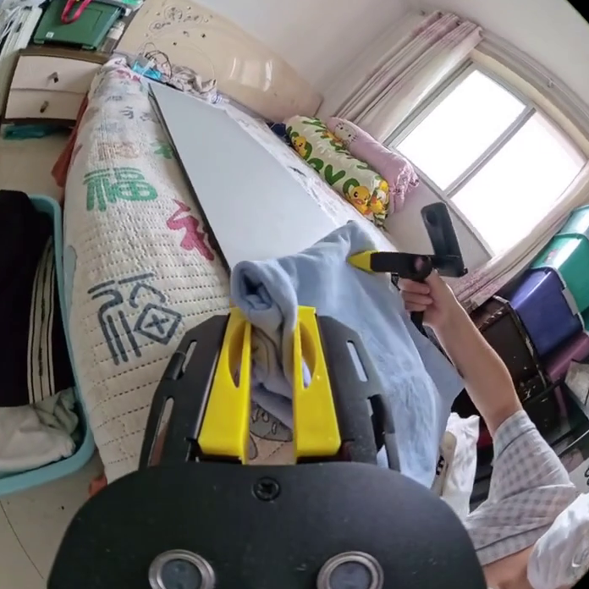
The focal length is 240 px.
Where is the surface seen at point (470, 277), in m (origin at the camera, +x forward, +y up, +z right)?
(1.883, 0.173, 1.634)

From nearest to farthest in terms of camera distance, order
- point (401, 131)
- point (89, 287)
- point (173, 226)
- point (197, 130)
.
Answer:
point (89, 287) → point (173, 226) → point (197, 130) → point (401, 131)

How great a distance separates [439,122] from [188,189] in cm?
308.2

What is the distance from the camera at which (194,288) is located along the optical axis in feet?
0.782

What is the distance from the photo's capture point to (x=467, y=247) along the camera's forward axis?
6.438ft

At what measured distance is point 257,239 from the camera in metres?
0.376

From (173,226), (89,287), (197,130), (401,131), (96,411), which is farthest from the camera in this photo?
(401,131)

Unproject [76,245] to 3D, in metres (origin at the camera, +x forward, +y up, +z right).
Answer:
(0.196, 0.059, -0.245)

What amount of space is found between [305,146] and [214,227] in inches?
77.24

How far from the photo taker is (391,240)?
2093 millimetres

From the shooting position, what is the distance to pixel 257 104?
2.068 meters

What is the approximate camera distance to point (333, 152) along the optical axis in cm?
179.9

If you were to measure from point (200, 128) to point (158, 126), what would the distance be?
0.189 metres

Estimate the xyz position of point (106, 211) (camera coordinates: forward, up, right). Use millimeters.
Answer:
(229, 108, -233)

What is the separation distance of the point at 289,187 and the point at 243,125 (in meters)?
0.916

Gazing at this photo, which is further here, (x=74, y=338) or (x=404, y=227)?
(x=404, y=227)

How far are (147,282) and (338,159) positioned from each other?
6.481 ft

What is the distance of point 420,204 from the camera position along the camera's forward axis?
2166mm

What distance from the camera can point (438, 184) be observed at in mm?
2207

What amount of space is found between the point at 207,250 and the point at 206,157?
0.341m

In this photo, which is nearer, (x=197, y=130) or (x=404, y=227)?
(x=197, y=130)

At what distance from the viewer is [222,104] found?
4.624ft

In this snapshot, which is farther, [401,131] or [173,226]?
[401,131]
